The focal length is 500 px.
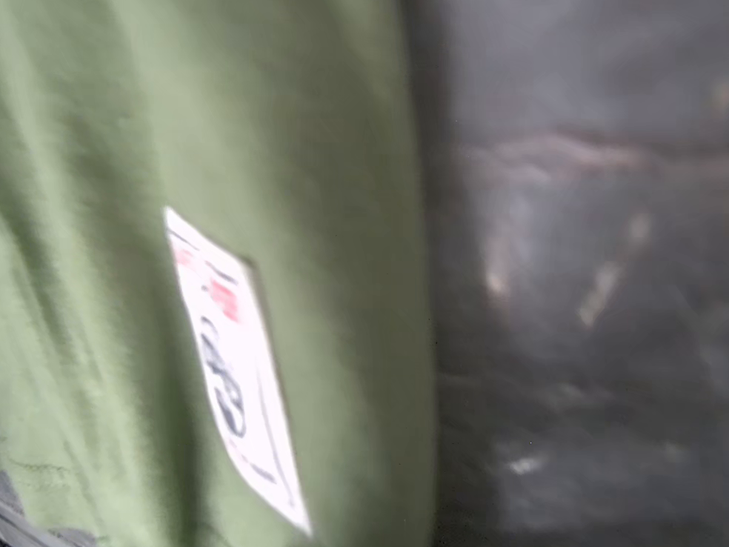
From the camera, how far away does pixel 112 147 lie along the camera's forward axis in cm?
7.9

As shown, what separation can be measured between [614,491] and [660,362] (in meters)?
0.02

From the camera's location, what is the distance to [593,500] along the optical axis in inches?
2.66

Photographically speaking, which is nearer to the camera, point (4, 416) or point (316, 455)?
point (316, 455)

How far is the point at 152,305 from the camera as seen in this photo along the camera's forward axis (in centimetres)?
9.3

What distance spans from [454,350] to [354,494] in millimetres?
24

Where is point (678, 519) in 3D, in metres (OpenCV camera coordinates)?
(0.040, 0.029, 0.062)

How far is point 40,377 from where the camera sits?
0.13 meters

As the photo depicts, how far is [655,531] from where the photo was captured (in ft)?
0.21

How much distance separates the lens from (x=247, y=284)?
0.221 ft

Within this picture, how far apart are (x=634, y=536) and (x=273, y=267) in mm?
60

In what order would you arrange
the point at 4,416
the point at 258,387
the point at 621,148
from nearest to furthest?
the point at 621,148
the point at 258,387
the point at 4,416

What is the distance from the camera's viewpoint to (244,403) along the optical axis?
78 millimetres

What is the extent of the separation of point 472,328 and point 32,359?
117 mm

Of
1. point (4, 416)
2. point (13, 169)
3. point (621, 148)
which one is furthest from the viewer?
point (4, 416)

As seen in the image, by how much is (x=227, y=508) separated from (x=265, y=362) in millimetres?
60

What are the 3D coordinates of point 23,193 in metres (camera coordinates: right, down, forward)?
(-0.070, -0.015, 0.102)

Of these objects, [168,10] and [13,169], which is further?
[13,169]

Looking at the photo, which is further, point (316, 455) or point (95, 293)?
point (95, 293)

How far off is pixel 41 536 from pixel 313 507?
234 millimetres

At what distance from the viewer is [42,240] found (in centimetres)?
10.7

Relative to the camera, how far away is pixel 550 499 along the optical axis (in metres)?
0.07

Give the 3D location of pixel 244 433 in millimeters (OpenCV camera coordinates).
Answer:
(-20, 25, 81)
